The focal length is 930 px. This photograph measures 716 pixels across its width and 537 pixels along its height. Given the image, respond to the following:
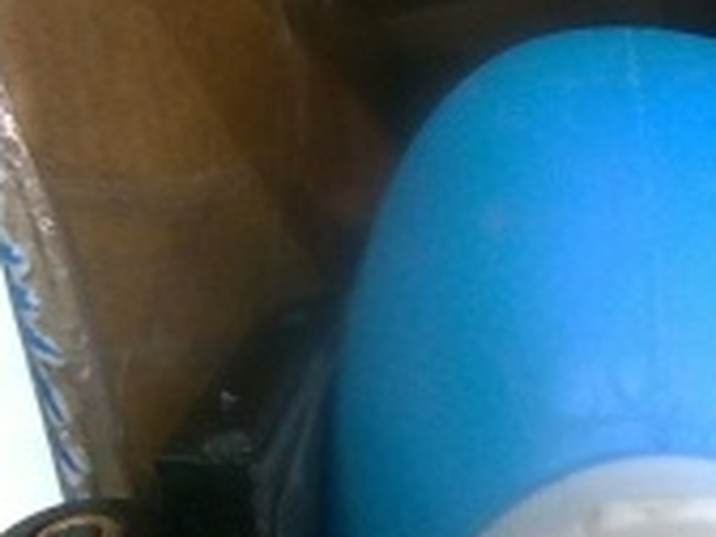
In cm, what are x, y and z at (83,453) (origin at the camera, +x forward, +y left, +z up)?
(6.6, 1.8, -1.3)

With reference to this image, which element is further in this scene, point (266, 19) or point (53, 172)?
point (266, 19)

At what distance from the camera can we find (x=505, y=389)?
0.243 ft

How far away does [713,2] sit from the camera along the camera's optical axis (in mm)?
209

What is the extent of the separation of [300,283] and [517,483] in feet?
0.169

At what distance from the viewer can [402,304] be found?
8.3 cm

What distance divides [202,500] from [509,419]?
0.079ft

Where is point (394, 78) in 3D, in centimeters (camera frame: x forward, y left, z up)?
(21.0, -0.9, 4.3)

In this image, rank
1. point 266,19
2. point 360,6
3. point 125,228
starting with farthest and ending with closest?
point 360,6 > point 266,19 > point 125,228

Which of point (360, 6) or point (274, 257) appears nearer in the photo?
point (274, 257)

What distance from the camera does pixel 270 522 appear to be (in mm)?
72

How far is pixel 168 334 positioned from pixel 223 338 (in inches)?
0.44

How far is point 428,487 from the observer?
0.075 metres

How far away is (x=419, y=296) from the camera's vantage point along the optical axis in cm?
8.2

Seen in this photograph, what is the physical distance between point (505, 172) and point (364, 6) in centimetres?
11.9

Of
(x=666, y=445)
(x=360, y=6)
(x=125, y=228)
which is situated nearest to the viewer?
(x=666, y=445)

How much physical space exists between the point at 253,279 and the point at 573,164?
0.112 ft

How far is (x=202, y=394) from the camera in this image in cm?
8.1

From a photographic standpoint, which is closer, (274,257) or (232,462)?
(232,462)

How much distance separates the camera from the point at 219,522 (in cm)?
7.1

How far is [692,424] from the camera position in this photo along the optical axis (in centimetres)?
6.9

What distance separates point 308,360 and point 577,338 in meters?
0.027

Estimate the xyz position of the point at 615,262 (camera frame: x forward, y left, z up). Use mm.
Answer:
(75, -22, 1)
